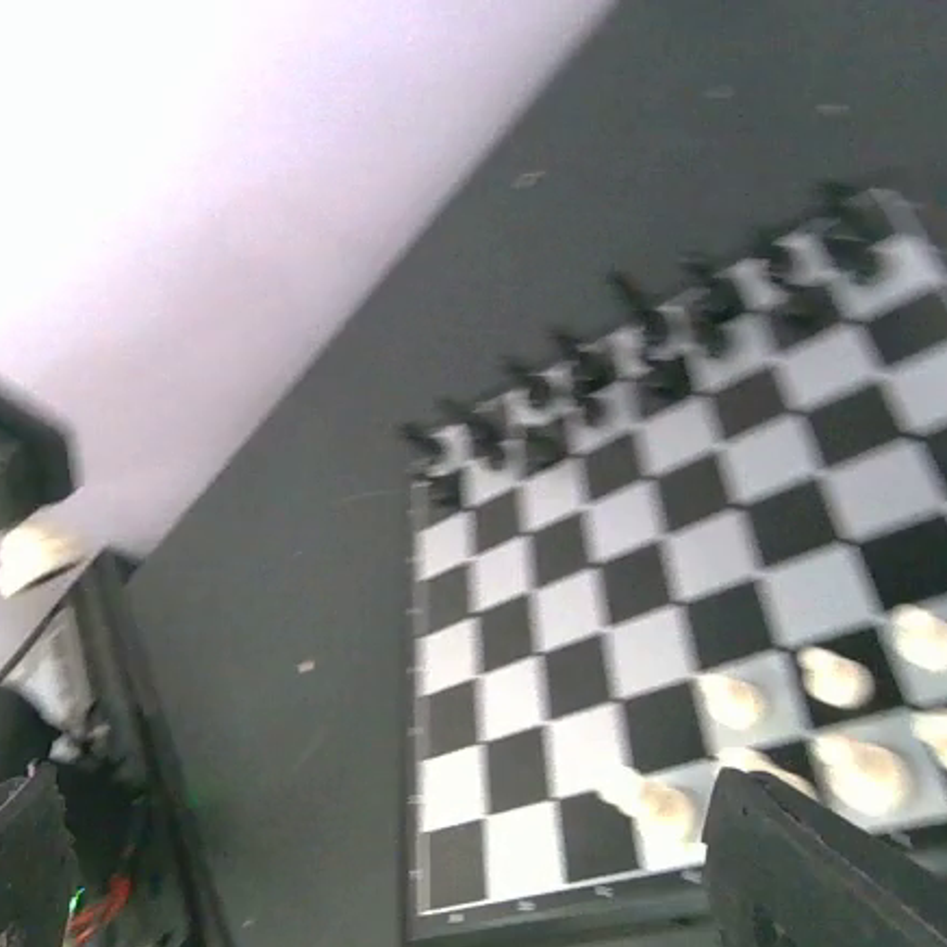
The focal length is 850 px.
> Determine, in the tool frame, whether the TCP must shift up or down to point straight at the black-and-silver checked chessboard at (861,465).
Down.
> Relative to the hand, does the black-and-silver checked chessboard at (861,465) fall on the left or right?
Right.
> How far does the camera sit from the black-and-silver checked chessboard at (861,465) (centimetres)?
30.6cm.
